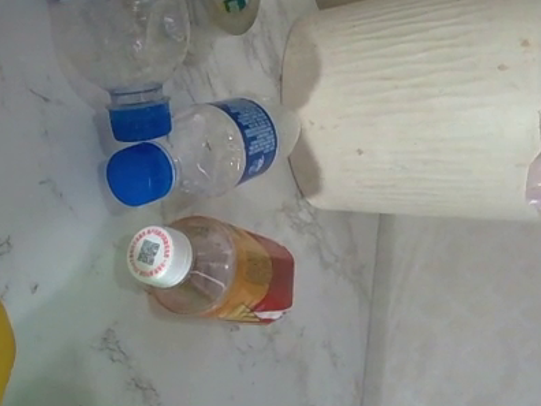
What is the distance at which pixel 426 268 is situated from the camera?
875 mm

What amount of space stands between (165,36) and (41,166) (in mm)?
83

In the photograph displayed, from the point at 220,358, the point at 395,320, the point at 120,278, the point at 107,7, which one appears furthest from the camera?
the point at 395,320

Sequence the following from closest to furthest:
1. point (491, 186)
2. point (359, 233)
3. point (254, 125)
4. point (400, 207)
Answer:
point (254, 125), point (491, 186), point (400, 207), point (359, 233)

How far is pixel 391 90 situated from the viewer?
0.459 m

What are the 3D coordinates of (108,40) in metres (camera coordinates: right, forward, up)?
(-0.073, 0.236, 0.073)

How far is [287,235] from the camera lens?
1.710ft

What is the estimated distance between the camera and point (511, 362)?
0.763 metres

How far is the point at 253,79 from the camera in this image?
0.452 meters

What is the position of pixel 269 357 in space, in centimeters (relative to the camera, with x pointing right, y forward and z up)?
(-0.1, 48.0, -13.5)

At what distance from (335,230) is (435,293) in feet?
0.917

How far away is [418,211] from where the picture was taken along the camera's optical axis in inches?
20.83

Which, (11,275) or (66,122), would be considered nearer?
(11,275)

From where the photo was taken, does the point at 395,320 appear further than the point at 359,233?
Yes

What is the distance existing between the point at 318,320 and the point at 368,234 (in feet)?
0.822

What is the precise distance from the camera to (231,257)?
297 mm

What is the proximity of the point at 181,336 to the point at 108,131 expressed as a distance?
143 millimetres

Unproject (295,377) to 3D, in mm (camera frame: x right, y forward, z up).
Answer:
(25, 535, -170)

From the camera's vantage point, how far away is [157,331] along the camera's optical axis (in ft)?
1.078

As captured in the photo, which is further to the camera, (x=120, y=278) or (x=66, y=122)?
(x=120, y=278)

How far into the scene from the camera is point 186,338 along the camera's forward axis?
357 mm

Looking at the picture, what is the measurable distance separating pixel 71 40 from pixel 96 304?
13.2cm

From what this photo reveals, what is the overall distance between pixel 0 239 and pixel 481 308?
29.21 inches
